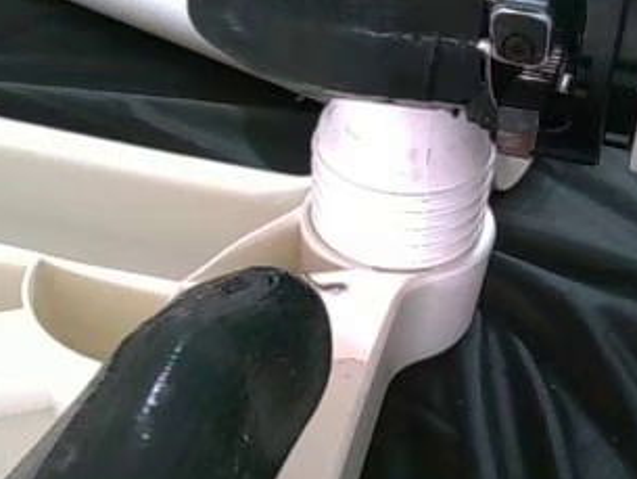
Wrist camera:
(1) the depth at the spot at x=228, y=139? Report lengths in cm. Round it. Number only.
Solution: 32
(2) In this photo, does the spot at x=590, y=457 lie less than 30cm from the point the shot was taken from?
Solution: Yes.
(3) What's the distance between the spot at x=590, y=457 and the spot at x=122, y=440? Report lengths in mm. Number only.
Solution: 185
